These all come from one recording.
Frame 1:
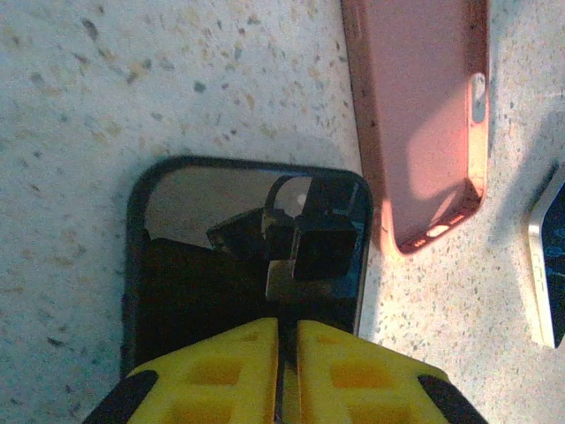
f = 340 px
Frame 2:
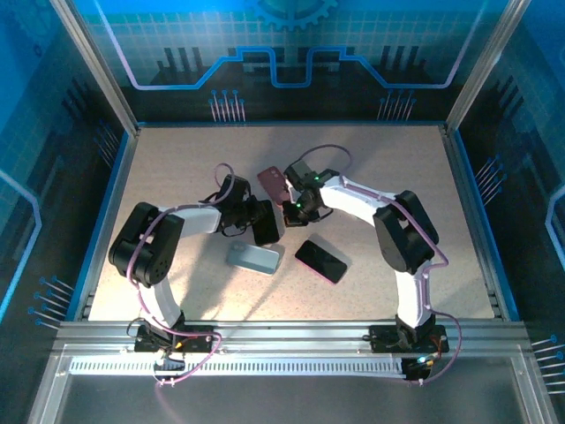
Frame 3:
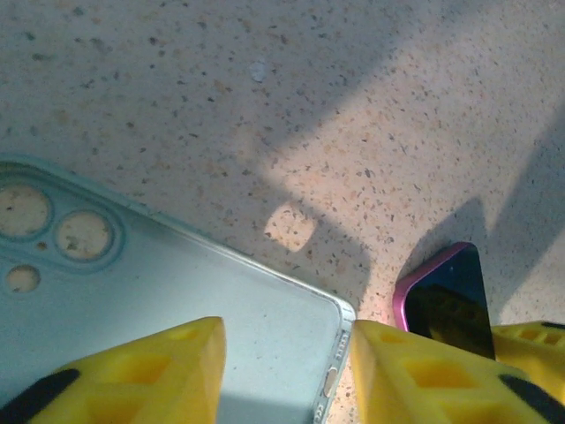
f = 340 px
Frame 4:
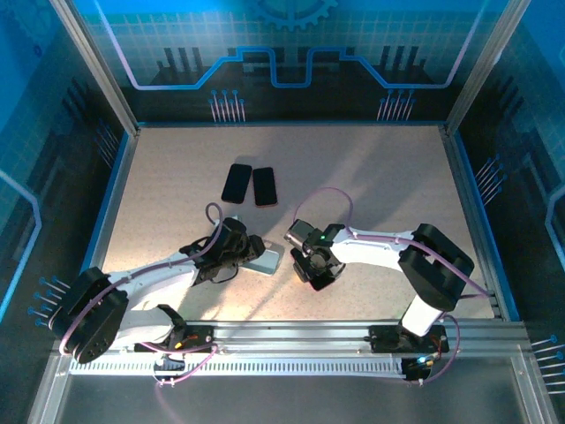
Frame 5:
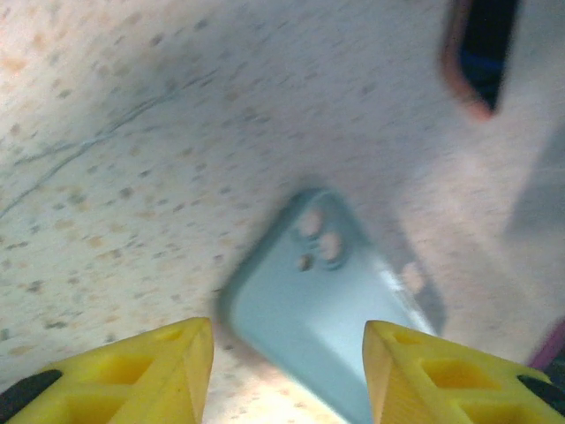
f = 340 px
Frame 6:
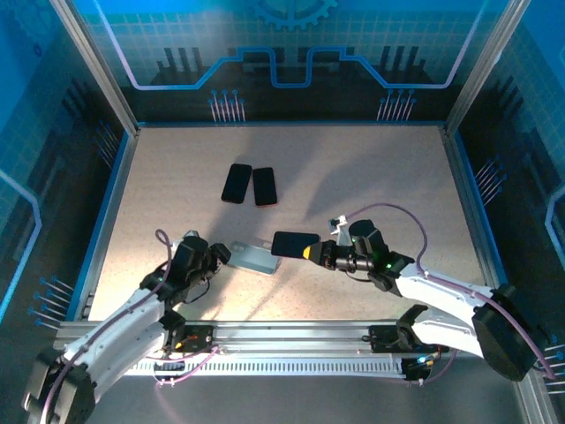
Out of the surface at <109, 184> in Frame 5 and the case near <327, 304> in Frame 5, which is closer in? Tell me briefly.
The surface at <109, 184> in Frame 5 is in front.
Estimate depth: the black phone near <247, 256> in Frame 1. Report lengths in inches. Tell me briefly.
The depth is 3.6 inches.
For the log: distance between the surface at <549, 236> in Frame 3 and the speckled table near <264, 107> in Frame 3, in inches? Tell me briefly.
Roughly 11.6 inches in a straight line.
